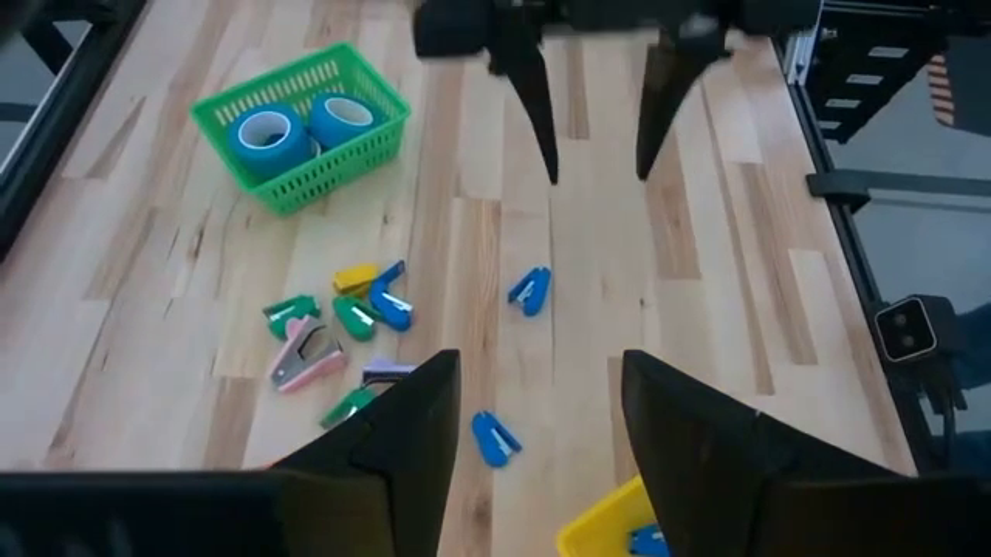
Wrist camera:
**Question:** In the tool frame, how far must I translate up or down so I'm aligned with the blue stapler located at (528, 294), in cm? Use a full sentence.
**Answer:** The gripper's vertical error to the blue stapler located at (528, 294), expressed in its own frame, is 9.1 centimetres down.

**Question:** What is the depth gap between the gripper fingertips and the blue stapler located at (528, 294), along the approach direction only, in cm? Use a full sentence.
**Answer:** Ignoring sideways offset, the blue stapler located at (528, 294) is ahead of the fingertips along the tool axis by 28.0 centimetres.

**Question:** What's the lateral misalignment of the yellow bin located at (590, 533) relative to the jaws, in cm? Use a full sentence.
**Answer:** The left-right offset of the yellow bin located at (590, 533) with respect to the end effector is 4.5 centimetres right.

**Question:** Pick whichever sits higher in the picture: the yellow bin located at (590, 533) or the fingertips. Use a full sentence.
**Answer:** In the picture, the fingertips appear higher than the yellow bin located at (590, 533).

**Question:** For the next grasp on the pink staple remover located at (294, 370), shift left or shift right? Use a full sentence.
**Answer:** To line up with the pink staple remover located at (294, 370), the gripper must shift left.

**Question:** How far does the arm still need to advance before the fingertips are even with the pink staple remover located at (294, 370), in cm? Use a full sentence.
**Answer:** The pink staple remover located at (294, 370) lies ahead of the gripper tips, along the gripper axis, by 22.6 centimetres.

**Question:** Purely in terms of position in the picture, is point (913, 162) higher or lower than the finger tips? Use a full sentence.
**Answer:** Point (913, 162) is higher in the picture.

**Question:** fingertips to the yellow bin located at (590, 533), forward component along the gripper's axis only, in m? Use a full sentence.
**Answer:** Looking down the gripper's axis, the fingertips are behind the yellow bin located at (590, 533) by 0.136 metres.

